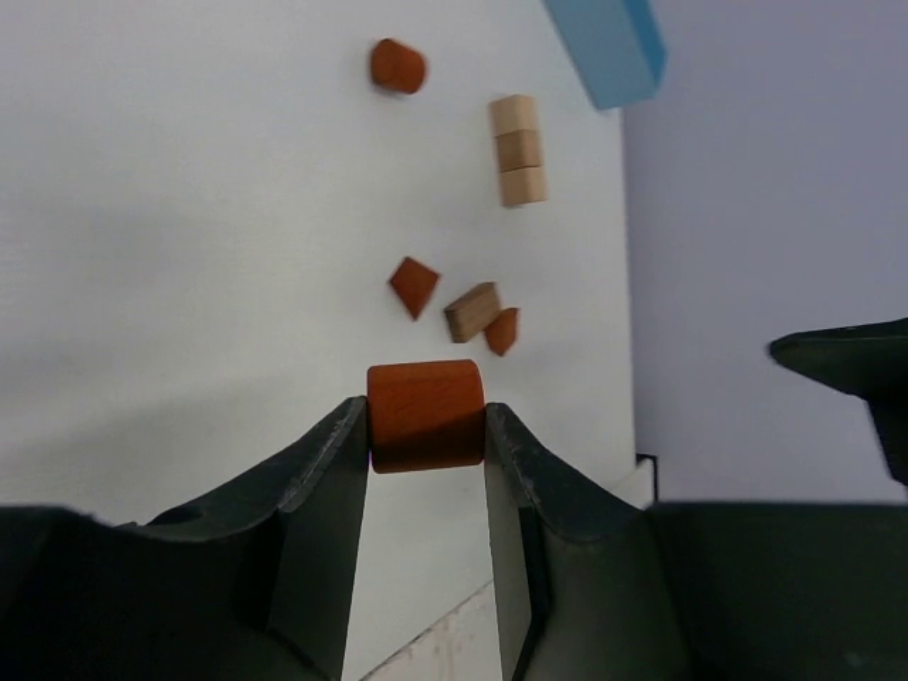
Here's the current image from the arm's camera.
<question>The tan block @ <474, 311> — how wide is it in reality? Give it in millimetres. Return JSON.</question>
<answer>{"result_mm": 31}</answer>
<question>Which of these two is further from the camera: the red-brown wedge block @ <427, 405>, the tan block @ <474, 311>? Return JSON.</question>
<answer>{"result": "tan block"}</answer>
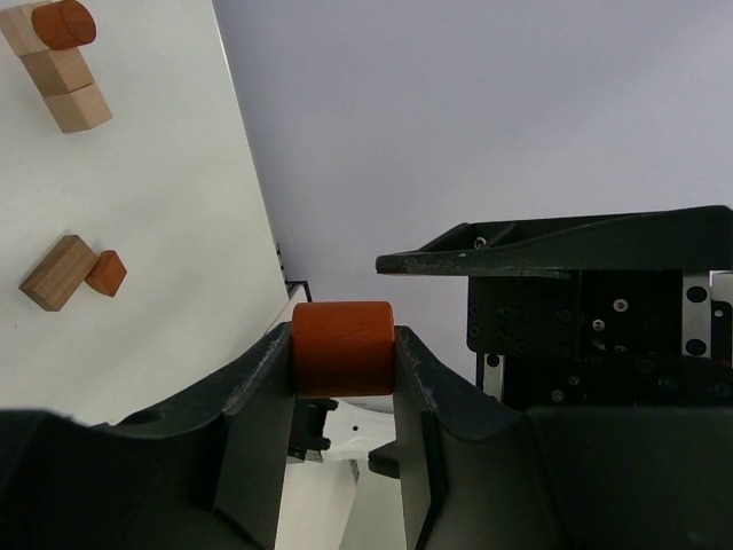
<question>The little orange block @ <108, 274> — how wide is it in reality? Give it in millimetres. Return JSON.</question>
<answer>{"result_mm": 27}</answer>
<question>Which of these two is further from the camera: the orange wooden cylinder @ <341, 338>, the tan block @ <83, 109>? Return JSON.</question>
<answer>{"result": "tan block"}</answer>
